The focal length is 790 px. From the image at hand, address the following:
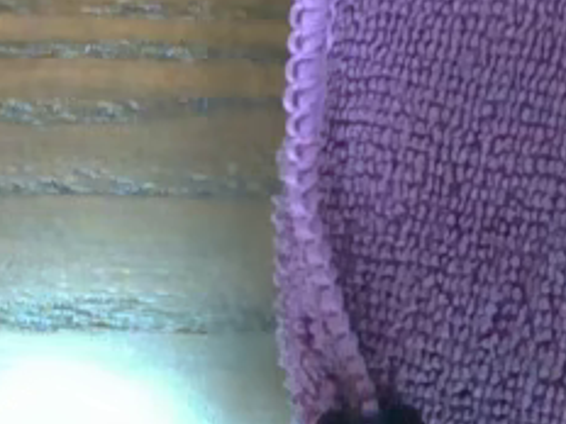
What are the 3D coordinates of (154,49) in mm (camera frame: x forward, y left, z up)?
(98, 15, 20)

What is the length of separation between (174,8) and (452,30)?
0.034 metres

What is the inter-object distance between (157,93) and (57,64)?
13 mm

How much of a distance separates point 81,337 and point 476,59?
6.1cm

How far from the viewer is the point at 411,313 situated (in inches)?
3.57

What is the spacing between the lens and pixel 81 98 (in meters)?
0.100

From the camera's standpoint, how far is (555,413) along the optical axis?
8.9 cm

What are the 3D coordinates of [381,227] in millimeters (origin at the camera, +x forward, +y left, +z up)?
(90, -12, -2)

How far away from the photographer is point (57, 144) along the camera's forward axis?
102 mm

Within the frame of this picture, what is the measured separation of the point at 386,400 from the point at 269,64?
42mm

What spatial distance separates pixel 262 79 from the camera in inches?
3.78

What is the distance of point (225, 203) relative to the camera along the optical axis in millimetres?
100

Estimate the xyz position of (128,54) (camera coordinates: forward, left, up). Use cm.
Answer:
(9.8, 1.9, 1.9)

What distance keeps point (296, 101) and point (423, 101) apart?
0.047ft

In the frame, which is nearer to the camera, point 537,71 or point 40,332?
point 537,71

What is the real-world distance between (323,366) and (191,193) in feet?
0.088

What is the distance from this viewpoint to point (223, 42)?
0.316 feet

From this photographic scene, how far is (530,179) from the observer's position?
0.087 m

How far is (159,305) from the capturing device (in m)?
0.103
